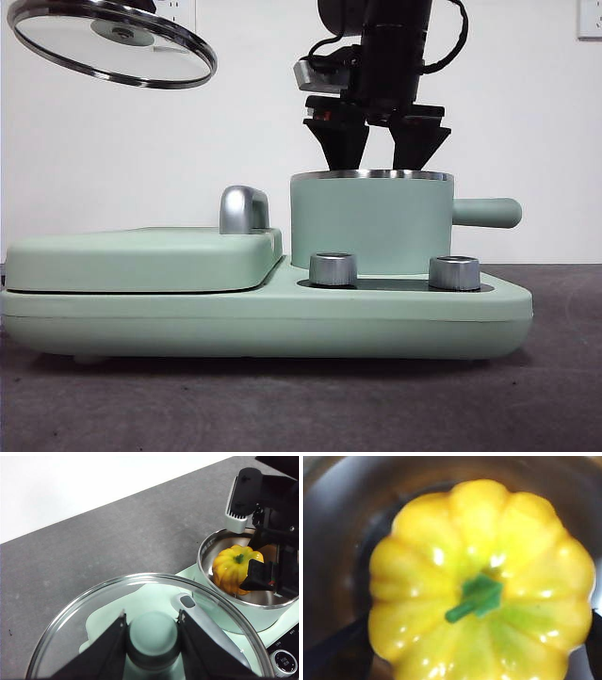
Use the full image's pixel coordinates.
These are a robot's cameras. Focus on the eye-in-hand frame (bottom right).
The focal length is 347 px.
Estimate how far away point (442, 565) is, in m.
0.096
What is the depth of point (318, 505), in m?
0.112
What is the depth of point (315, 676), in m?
0.084
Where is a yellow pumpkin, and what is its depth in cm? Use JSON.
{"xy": [473, 587], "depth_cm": 9.5}
